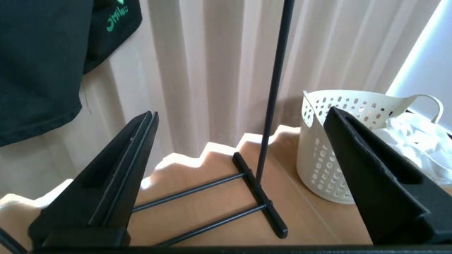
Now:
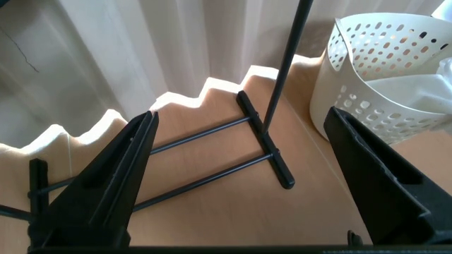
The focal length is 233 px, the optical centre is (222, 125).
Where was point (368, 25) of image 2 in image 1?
[332, 99]
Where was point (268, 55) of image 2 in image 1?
[258, 124]
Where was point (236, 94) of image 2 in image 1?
[232, 155]
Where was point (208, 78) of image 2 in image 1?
[208, 143]
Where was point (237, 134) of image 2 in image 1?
[233, 188]
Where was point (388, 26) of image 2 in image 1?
[347, 99]
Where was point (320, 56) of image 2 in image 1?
[301, 125]
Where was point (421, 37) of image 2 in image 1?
[373, 107]
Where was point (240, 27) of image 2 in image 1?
[234, 99]
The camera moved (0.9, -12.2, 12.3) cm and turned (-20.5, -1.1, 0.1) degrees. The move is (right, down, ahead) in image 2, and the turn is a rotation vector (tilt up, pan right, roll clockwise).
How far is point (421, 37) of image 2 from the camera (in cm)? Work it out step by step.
Match in image 1: (373, 107)
Lens distortion: small
With the camera's turn undone = (373, 107) rotated by (20.5, 1.1, -0.1) degrees = (395, 16)
Parallax in x = 395 - 421 = -26 px
Pixels from centre = 395 - 222 = 173 px
Depth = (focal length · move right - pixels from centre · move ahead) / parallax = (233 · 0.9 - 173 · 12.3) / (-26) = (209.7 - 2127.9) / (-26) = -1918.2 / (-26) = 73.8 cm
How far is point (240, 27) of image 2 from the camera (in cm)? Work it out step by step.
Match in image 1: (234, 99)
Lens distortion: small
With the camera's turn undone = (234, 99) rotated by (20.5, 1.1, -0.1) degrees = (240, 7)
Parallax in y = 7 - 27 = -20 px
Pixels from centre = 7 - 125 = -118 px
Depth = (focal length · move down - pixels from centre · move ahead) / parallax = (233 · (-12.2) - (-118) · 12.3) / (-20) = (-2842.6 - (-1451.4)) / (-20) = -1391.2 / (-20) = 69.6 cm
